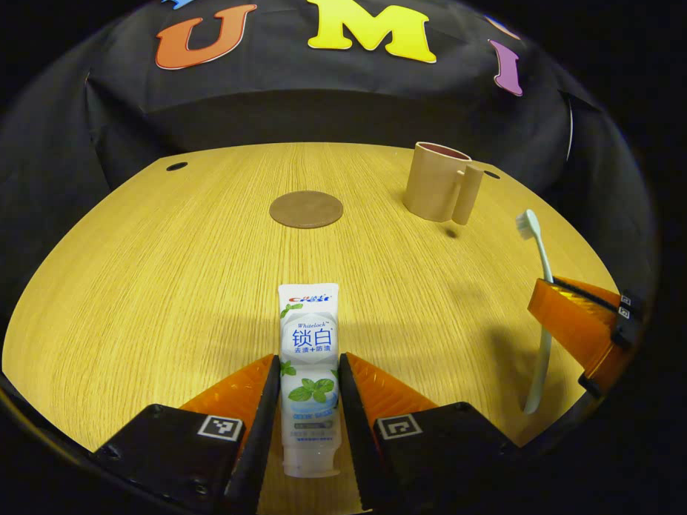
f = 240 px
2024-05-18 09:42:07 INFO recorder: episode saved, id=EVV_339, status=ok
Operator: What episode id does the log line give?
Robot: EVV_339
Operator: For this image, determine the depth of the cup at [436, 190]. Roughly is fine.
Robot: Depth: 25 centimetres.
Operator: For the log: distance between point [214, 134] and the cup at [436, 190]? Roughly is fine.
Robot: Estimated: 55 centimetres.
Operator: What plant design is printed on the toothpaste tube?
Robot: Green mint-like leaves
Operator: I want to know how far the coaster at [306, 209] is from the camera. Roughly is fine.
Robot: 28 centimetres or so.
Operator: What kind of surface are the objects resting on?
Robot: They are on a light wooden tabletop.
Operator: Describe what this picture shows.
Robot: A gripper with orange and black fingers holds a toothpaste tube over a table with a mug and a round coaster, while another gripper on the right holds a toothbrush.
